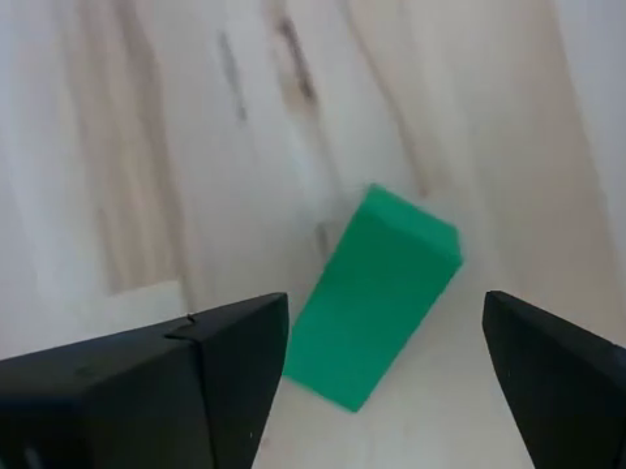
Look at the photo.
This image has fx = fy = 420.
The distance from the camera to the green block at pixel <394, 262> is 4 inches.
